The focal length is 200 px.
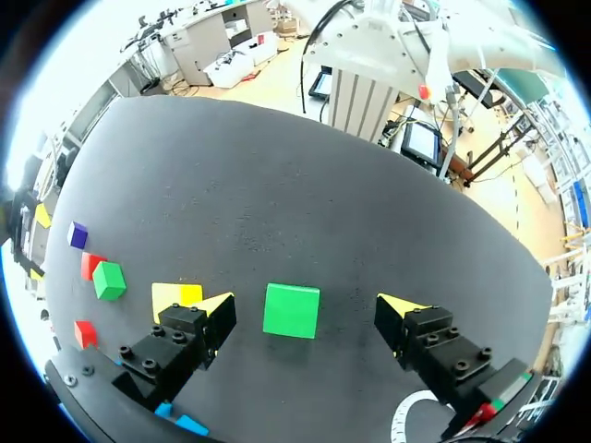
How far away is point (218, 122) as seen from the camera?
0.184 m

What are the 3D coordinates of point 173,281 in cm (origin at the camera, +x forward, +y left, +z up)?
(13.6, 11.4, -4.9)

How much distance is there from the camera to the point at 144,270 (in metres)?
0.139

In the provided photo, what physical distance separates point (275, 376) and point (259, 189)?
151 mm

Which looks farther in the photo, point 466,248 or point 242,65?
point 242,65

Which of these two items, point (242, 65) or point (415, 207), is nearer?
point (415, 207)

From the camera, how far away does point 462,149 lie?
1.092 metres

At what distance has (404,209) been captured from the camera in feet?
0.488

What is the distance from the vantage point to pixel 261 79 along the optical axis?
129.1 centimetres

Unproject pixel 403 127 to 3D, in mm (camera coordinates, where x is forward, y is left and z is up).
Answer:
(709, -439, 440)

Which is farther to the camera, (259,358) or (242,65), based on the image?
(242,65)

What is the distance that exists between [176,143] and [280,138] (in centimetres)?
13.0

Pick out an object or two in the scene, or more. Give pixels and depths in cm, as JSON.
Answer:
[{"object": "yellow cube", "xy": [176, 297], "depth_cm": 10.4}, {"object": "green cube", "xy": [293, 311], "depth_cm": 10.2}]

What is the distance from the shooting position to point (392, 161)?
0.531 feet

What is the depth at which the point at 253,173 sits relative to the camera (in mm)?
162

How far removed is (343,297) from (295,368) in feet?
0.217

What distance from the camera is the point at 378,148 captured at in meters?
0.166

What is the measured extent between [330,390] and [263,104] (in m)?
1.489
